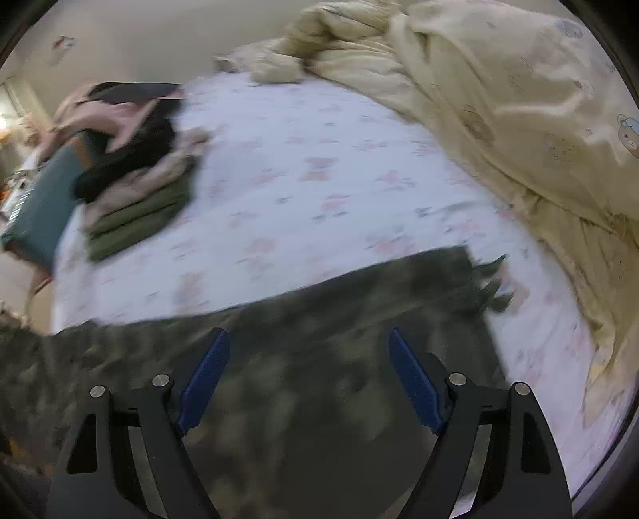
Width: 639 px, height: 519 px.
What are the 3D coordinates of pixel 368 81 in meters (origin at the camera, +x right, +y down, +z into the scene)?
(0.138, -0.433, 0.447)

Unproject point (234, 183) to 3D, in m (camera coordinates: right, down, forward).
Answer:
(-0.126, -0.137, 0.382)

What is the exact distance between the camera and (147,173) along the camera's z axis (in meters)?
0.353

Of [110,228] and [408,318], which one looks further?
[110,228]

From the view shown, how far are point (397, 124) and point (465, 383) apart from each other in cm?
45.4

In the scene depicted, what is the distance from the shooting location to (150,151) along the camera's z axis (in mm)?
345

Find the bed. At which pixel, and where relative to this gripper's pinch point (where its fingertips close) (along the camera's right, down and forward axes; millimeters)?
[319,180], offset (13, -160, 212)

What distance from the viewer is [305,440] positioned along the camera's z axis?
17.7cm

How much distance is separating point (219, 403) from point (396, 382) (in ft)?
0.560

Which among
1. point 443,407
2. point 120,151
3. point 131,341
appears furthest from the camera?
point 120,151

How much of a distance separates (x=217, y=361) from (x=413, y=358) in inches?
3.22

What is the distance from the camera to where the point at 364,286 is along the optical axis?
0.768 feet

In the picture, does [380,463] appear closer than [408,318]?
Yes

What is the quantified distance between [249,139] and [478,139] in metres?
0.412

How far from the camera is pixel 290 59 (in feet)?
1.892

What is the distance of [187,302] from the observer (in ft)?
0.957

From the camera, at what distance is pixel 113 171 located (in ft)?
1.108

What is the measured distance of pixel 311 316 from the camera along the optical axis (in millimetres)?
231

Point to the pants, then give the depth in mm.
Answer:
(319, 383), 202 mm
